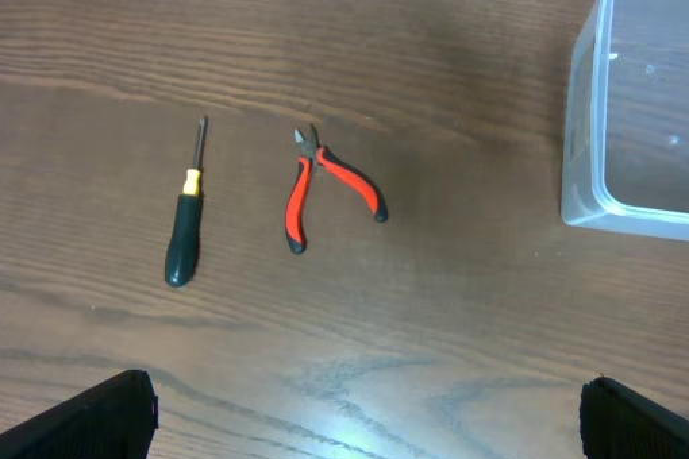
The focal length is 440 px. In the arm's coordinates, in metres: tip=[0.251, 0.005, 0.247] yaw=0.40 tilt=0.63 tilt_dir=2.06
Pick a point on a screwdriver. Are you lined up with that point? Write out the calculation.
Screwdriver: at (181, 258)
Where the gripper would land, going straight down: (390, 342)
Offset right in the picture: about -0.170 m
Offset up in the picture: about 0.066 m
Picture right, in the arm's axes = (cos(yaw), sin(yaw)) = (cos(0.40), sin(0.40)) = (0.921, 0.389)
Picture up, in the arm's axes = (-sin(yaw), cos(yaw)) = (-0.389, 0.921)
Move = offset right * picture right + offset up * picture up = -0.170 * (0.921, 0.389) + 0.066 * (-0.389, 0.921) = (-0.182, -0.005) m
Goal = tip + move = (0.251, 0.005) + (-0.182, -0.005) = (0.069, 0.000) m
Length of the move = sqrt((-0.182)^2 + (-0.005)^2) = 0.182 m
Lined up (within 0.02 m)? 0.182 >= 0.02, so no
